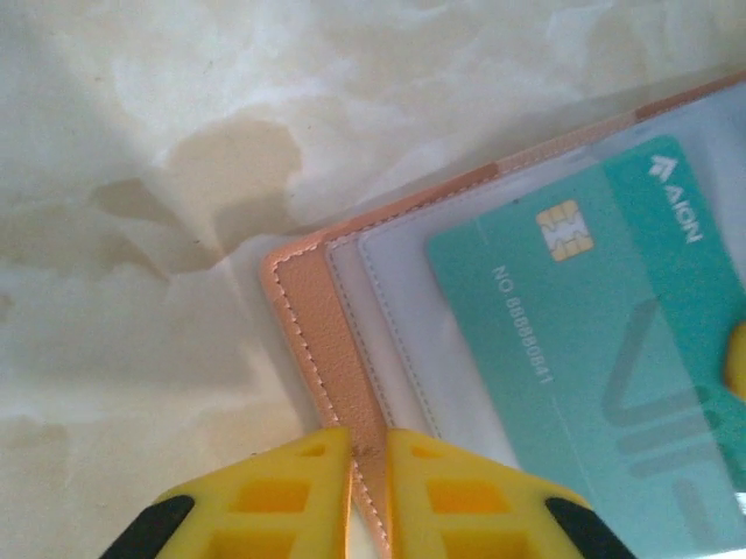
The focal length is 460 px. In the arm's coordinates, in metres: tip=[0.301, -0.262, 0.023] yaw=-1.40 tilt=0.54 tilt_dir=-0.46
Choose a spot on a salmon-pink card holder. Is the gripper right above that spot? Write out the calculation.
Salmon-pink card holder: pixel (321, 351)
Going straight down, the gripper lands at: (360, 440)
Error right in the picture: about -0.008 m
Error up in the picture: about 0.020 m
Picture right, in the arm's axes = (cos(yaw), sin(yaw)) = (cos(-1.40), sin(-1.40)) = (0.170, -0.985)
Picture up, in the arm's axes = (-sin(yaw), cos(yaw)) = (0.985, 0.170)
Move = error right * picture right + error up * picture up = -0.008 * (0.170, -0.985) + 0.020 * (0.985, 0.170) = (0.018, 0.011) m
Target = tip + move = (0.301, -0.262) + (0.018, 0.011) = (0.319, -0.251) m
Length of the move = sqrt(0.018^2 + 0.011^2) = 0.021 m
Lined up (within 0.02 m)? 0.021 >= 0.02, so no
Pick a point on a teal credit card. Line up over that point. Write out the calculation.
Teal credit card: pixel (583, 351)
Going straight down, the gripper lands at: (360, 440)
Error right in the picture: about 0.045 m
Error up in the picture: about 0.021 m
Picture right, in the arm's axes = (cos(yaw), sin(yaw)) = (cos(-1.40), sin(-1.40)) = (0.170, -0.985)
Picture up, in the arm's axes = (-sin(yaw), cos(yaw)) = (0.985, 0.170)
Move = error right * picture right + error up * picture up = 0.045 * (0.170, -0.985) + 0.021 * (0.985, 0.170) = (0.028, -0.041) m
Target = tip + move = (0.301, -0.262) + (0.028, -0.041) = (0.329, -0.303) m
Length of the move = sqrt(0.028^2 + (-0.041)^2) = 0.050 m
Lined up already (within 0.02 m)? 0.050 >= 0.02, so no
